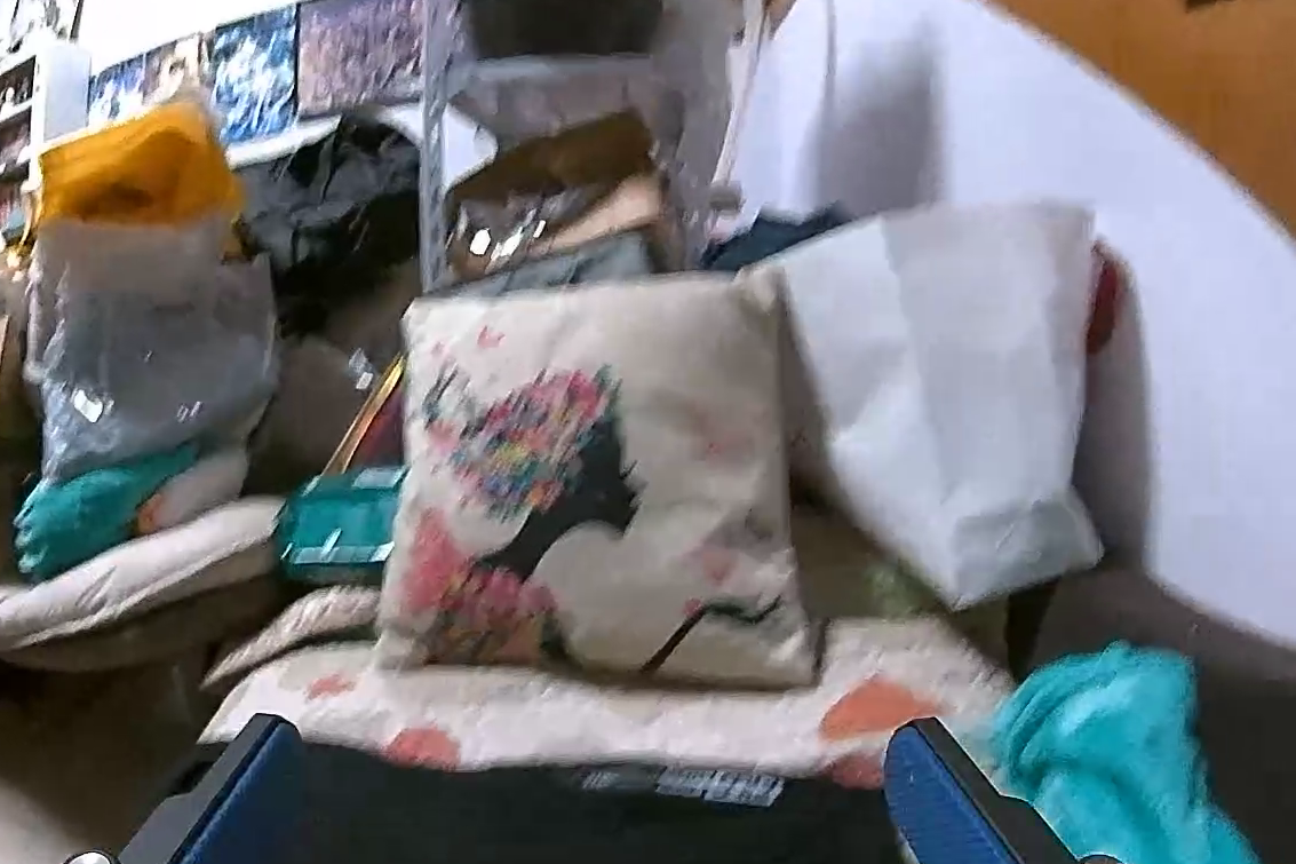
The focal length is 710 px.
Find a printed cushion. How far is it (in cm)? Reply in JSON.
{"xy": [595, 494], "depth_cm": 56.8}
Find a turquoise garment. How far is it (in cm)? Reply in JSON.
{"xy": [74, 520], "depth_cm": 63.7}
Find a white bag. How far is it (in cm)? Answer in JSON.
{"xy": [932, 375], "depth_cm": 53.3}
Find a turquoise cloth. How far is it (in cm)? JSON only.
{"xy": [1097, 742], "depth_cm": 31.1}
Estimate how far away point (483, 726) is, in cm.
53.9
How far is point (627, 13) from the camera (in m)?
0.84
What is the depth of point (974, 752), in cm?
44.6
